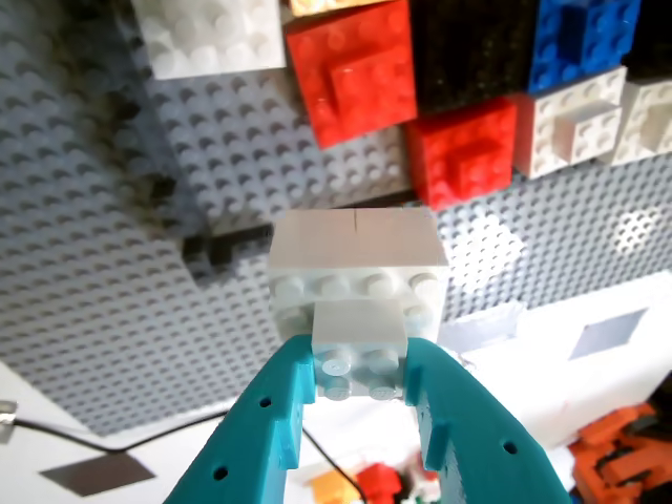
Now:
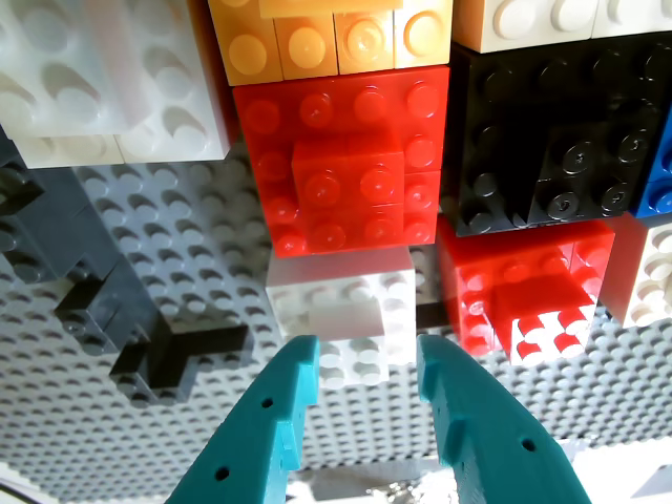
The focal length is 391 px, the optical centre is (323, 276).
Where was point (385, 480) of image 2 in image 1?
hidden
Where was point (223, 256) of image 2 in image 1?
[257, 162]
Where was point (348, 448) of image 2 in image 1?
hidden
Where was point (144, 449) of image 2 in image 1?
[184, 357]
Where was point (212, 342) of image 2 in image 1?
[250, 236]
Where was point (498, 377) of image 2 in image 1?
[455, 249]
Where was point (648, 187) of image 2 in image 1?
[532, 70]
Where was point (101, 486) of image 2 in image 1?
[143, 403]
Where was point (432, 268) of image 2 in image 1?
[404, 159]
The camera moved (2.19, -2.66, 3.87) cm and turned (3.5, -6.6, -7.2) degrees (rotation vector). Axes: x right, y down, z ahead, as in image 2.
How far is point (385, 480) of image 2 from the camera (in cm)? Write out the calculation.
Match in image 1: hidden, so can't triangulate
Depth ≈ 20.2 cm
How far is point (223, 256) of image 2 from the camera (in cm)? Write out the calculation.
Match in image 1: (257, 162)
Lens distortion: small
Corrected for the turn = (257, 162) rotated by (-3.5, 6.6, 7.2) degrees = (316, 184)
Parallax in x = 316 − 223 = 93 px
Pixels from centre = 316 − 323 = -7 px
Depth = (focal length × move right − pixels from centre × move ahead) ÷ parallax = (391 × 2.19 − (-7) × 3.87) ÷ 93 = (856.29 − (-27.09)) ÷ 93 = 883.38 ÷ 93 = 9.5 cm
